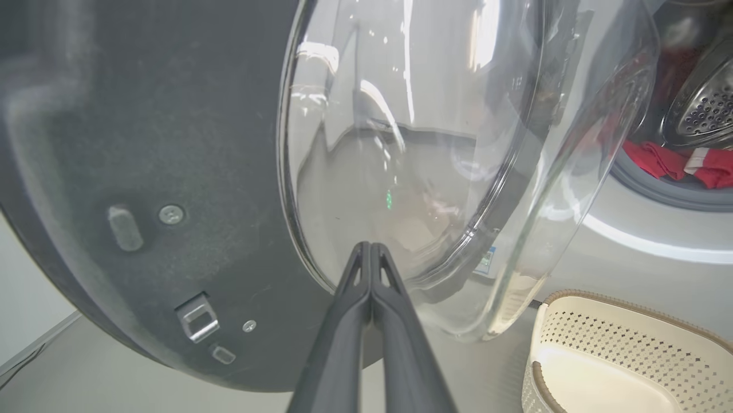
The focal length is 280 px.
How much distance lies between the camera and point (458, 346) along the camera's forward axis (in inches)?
19.94

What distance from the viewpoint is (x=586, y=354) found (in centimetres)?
44.5

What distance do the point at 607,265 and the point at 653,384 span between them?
0.636 feet

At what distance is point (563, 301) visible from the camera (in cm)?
42.1

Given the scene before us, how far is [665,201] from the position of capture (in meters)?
0.349

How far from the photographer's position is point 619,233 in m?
0.389

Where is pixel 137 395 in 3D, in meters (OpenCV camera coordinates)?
(-0.408, 0.345, 0.483)

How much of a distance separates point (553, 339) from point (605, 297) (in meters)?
0.107

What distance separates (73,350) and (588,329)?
3.236ft

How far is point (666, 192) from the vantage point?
34.4 centimetres

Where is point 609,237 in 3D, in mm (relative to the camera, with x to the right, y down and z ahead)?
(363, 50, 399)

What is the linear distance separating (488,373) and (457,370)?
50 millimetres

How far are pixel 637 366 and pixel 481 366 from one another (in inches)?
9.43

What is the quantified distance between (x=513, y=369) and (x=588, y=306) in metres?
0.160

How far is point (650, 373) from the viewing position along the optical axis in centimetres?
40.3

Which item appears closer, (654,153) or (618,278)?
(654,153)

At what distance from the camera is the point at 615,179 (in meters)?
0.369

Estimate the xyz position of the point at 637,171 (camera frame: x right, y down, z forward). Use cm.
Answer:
(35.7, -4.3, 34.8)

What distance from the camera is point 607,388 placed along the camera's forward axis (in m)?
0.409
